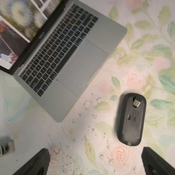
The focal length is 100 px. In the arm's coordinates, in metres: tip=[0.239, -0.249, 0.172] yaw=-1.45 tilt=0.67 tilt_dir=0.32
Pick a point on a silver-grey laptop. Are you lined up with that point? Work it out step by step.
Silver-grey laptop: pixel (80, 68)
Spot straight below the gripper: (105, 126)
Offset right in the image ≈ -0.069 m
Offset up in the image ≈ 0.149 m
Image right, in the arm's axes = (cos(yaw), sin(yaw)) = (cos(-1.45), sin(-1.45)) = (0.121, -0.993)
Image up, in the arm's axes = (-sin(yaw), cos(yaw)) = (0.993, 0.121)
Move = offset right × image right + offset up × image up = -0.069 × (0.121, -0.993) + 0.149 × (0.993, 0.121) = (0.140, 0.087) m
Target = tip + move = (0.239, -0.249) + (0.140, 0.087) = (0.379, -0.162) m
Distance to move = √(0.140² + 0.087²) = 0.165 m
Lined up (within 0.02 m)? 0.165 ≥ 0.02, so no
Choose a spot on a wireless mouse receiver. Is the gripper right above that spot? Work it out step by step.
Wireless mouse receiver: pixel (136, 103)
Spot straight below the gripper: (105, 126)
Offset right in the image ≈ 0.075 m
Offset up in the image ≈ 0.053 m
Image right, in the arm's axes = (cos(yaw), sin(yaw)) = (cos(-1.45), sin(-1.45)) = (0.121, -0.993)
Image up, in the arm's axes = (-sin(yaw), cos(yaw)) = (0.993, 0.121)
Move = offset right × image right + offset up × image up = 0.075 × (0.121, -0.993) + 0.053 × (0.993, 0.121) = (0.062, -0.068) m
Target = tip + move = (0.239, -0.249) + (0.062, -0.068) = (0.301, -0.317) m
Distance to move = √(0.062² + (-0.068)²) = 0.092 m
Lined up (within 0.02 m)? 0.092 ≥ 0.02, so no
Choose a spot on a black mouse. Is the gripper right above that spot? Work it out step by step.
Black mouse: pixel (131, 119)
Spot straight below the gripper: (105, 126)
Offset right in the image ≈ 0.062 m
Offset up in the image ≈ 0.019 m
Image right, in the arm's axes = (cos(yaw), sin(yaw)) = (cos(-1.45), sin(-1.45)) = (0.121, -0.993)
Image up, in the arm's axes = (-sin(yaw), cos(yaw)) = (0.993, 0.121)
Move = offset right × image right + offset up × image up = 0.062 × (0.121, -0.993) + 0.019 × (0.993, 0.121) = (0.026, -0.059) m
Target = tip + move = (0.239, -0.249) + (0.026, -0.059) = (0.265, -0.308) m
Distance to move = √(0.026² + (-0.059)²) = 0.064 m
Lined up (within 0.02 m)? 0.064 ≥ 0.02, so no
